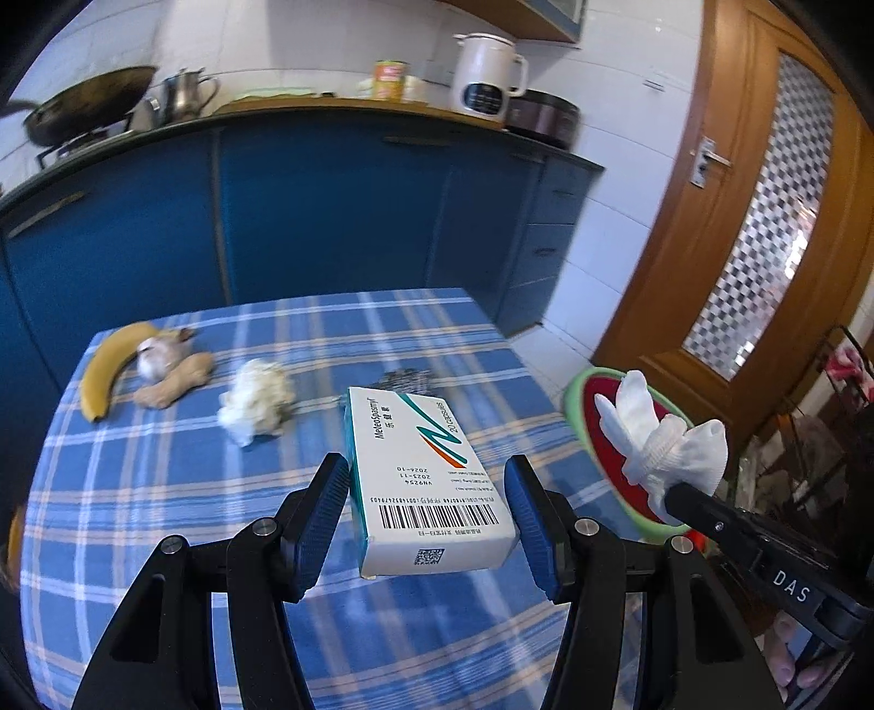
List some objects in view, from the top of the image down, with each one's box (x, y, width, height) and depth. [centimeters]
1. dark rice cooker: [506, 90, 75, 60], 87.7 cm
2. garlic bulb: [137, 329, 55, 54], 25.0 cm
3. ginger root: [134, 352, 80, 57], 26.1 cm
4. white crumpled tissue: [217, 359, 77, 88], 22.8 cm
5. white crumpled tissue: [595, 370, 133, 156], 13.7 cm

